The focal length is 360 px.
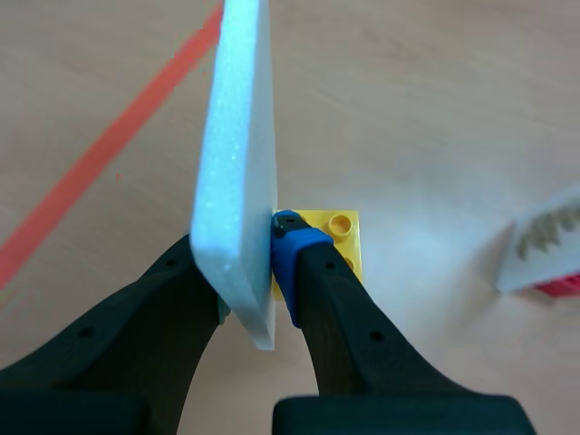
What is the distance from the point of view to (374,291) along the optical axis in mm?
222

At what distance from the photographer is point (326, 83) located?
293mm

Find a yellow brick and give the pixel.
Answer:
[340,239]

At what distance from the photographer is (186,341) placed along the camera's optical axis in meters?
0.095

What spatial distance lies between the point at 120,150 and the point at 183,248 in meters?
0.187

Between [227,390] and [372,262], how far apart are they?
0.378 feet

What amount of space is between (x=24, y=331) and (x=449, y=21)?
41.6 centimetres

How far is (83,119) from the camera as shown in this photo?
264 mm

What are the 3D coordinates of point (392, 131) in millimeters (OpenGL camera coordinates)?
(76, 65, -275)

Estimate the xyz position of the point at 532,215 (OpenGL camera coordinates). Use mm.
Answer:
(155, 0, -230)

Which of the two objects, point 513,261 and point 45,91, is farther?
point 45,91

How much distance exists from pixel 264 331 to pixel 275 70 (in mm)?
243

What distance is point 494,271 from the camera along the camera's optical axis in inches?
9.13

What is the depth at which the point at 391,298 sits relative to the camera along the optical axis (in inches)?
8.68

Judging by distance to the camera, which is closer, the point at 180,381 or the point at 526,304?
the point at 180,381

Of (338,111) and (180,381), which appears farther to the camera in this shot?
(338,111)

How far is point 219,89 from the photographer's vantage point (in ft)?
0.232

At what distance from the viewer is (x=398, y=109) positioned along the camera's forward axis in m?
0.286
